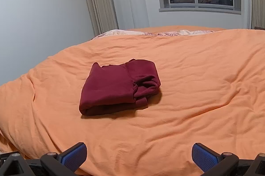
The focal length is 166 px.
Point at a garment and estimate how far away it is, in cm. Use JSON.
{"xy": [118, 88], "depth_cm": 48.2}
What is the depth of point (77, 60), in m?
0.834
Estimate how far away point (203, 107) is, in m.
0.427
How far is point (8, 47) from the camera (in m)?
1.333
